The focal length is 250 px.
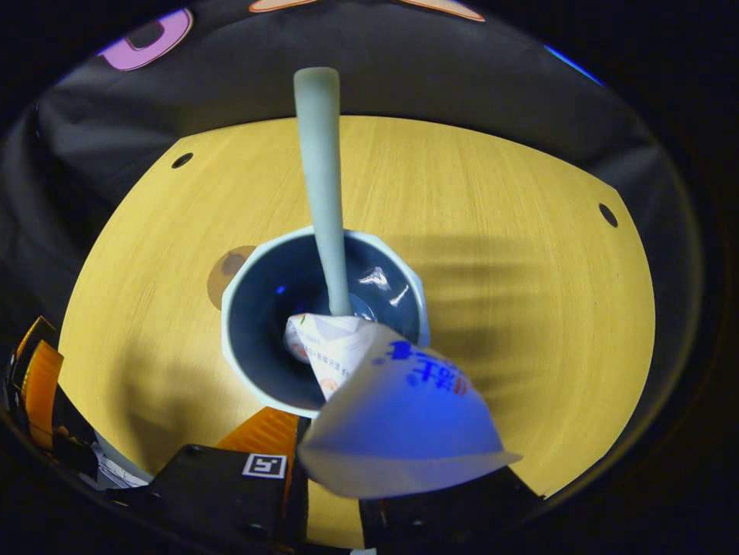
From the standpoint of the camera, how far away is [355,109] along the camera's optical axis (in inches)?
12.88

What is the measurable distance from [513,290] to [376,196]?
17.2 centimetres

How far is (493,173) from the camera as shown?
27.0cm

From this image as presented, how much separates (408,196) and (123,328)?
37.6 centimetres

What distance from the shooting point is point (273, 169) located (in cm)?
27.7

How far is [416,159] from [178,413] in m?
0.419

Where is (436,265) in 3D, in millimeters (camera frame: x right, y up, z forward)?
(59, 12, 213)

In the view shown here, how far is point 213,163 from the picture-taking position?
300 mm

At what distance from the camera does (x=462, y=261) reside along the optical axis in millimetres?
214

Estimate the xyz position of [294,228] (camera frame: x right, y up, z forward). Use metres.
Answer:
(-0.072, 0.055, 0.230)

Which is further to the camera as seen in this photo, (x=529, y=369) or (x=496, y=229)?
(x=496, y=229)

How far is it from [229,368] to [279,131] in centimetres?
40.2

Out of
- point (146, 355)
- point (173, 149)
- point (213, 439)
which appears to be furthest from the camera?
point (173, 149)

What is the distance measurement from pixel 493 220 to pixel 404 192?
0.103 meters

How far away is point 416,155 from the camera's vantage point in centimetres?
28.1

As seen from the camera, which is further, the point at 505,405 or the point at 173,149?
the point at 173,149

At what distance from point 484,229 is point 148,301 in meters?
0.376

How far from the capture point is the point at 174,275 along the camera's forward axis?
0.679ft

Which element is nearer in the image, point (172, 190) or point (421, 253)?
point (421, 253)

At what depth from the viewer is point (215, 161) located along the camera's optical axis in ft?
0.989

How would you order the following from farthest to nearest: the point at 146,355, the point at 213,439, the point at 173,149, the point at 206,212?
the point at 173,149 → the point at 206,212 → the point at 146,355 → the point at 213,439

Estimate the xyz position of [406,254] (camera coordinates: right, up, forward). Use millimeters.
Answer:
(33, 23, 217)

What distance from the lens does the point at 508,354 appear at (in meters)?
0.177
